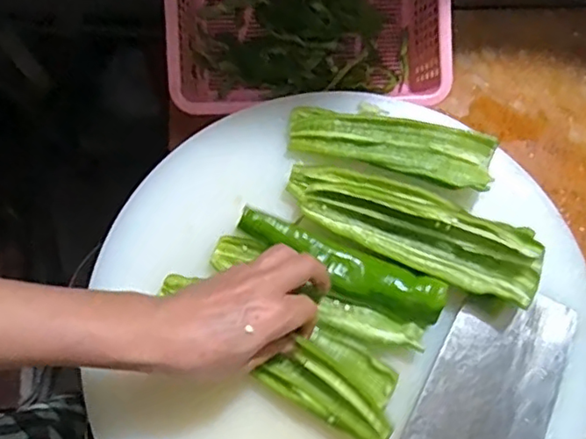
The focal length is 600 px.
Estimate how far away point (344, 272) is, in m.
0.45
